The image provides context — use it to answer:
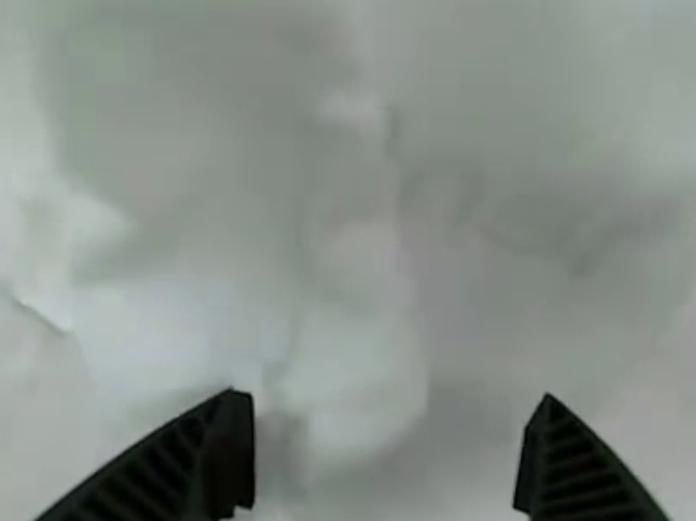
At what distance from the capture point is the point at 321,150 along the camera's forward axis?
135 mm

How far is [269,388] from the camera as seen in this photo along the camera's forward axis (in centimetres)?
14.7

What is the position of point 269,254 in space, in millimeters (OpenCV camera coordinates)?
(-14, -1, 141)

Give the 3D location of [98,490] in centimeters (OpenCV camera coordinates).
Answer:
(-3.3, 3.0, 10.0)

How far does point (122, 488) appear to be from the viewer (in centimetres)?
10.2

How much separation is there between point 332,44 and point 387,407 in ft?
0.221

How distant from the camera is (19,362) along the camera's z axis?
0.143m

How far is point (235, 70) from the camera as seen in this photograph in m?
0.129

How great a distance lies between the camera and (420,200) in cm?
13.9

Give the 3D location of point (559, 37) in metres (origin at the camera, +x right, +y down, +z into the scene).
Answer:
(0.034, -0.035, 0.131)

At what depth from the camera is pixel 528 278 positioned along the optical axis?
0.475 feet

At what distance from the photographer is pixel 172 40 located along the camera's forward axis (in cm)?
12.7

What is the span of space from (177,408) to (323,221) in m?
0.046

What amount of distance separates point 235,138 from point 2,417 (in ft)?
0.234

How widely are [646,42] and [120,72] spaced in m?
0.085

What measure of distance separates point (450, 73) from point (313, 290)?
0.145 ft

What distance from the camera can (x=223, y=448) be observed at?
0.117m

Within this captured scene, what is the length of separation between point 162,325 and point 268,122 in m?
0.042

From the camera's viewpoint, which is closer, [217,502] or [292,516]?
[217,502]
